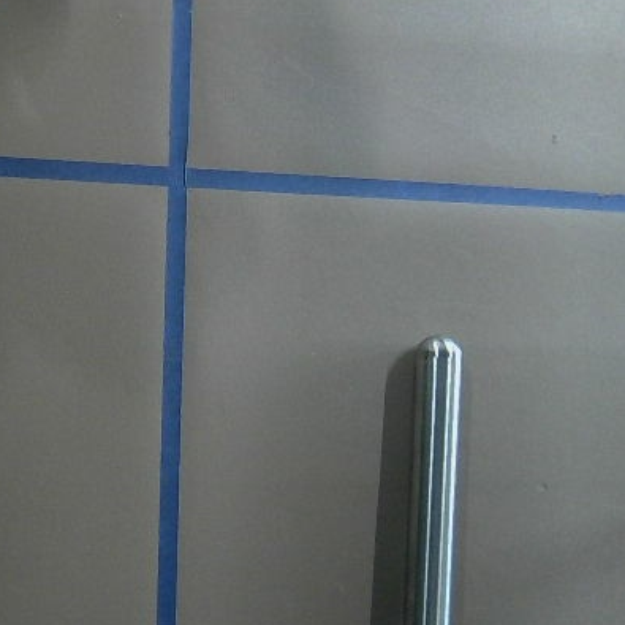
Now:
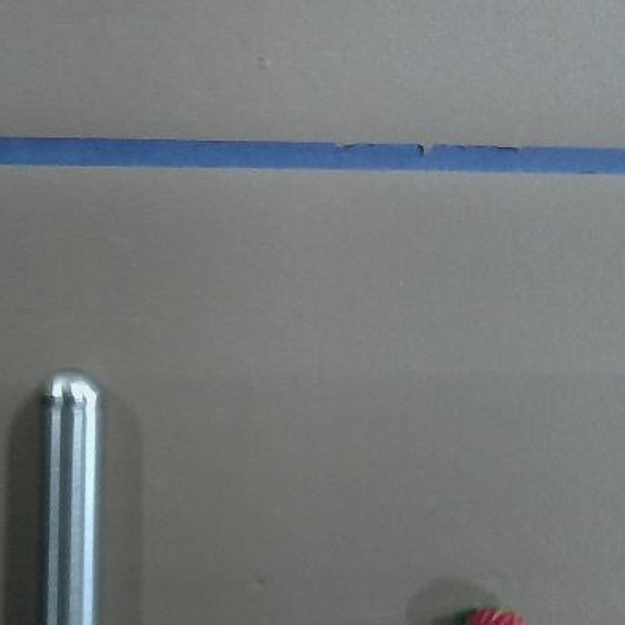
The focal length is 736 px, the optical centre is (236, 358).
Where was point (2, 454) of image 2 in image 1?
[382, 392]
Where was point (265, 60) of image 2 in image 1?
[557, 137]
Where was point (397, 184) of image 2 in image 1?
out of view
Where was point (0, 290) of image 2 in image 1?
[386, 282]
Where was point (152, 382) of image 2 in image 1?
[479, 347]
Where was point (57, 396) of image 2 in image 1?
[435, 351]
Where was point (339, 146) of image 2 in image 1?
[601, 195]
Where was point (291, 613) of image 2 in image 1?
[562, 508]
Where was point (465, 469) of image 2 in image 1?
out of view
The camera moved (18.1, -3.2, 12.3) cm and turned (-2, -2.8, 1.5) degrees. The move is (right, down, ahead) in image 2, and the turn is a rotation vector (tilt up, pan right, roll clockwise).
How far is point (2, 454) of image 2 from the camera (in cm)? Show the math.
Match in image 1: (382, 392)
Lens distortion: small
With the camera's turn undone = (382, 392) rotated by (2, 2.8, -1.5) degrees = (420, 362)
Disparity in x = 420 − 2 = 418 px
Pixels from centre = 420 − 236 = 184 px
Depth = (focal length × move right − pixels from centre × move ahead) / disparity = (736 × 18.1 − 184 × 12.3) / 418 = (13321.6 − 2263.2) / 418 = 11058.4 / 418 = 26.5 cm
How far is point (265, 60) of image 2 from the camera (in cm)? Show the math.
Match in image 1: (557, 137)
Lens distortion: small
With the camera's turn undone = (557, 137) rotated by (2, 2.8, -1.5) degrees = (598, 94)
Disparity in x = 598 − 265 = 333 px
Pixels from centre = 598 − 236 = 362 px
Depth = (focal length × move right − pixels from centre × move ahead) / disparity = (736 × 18.1 − 362 × 12.3) / 333 = (13321.6 − 4452.6) / 333 = 8869 / 333 = 26.6 cm
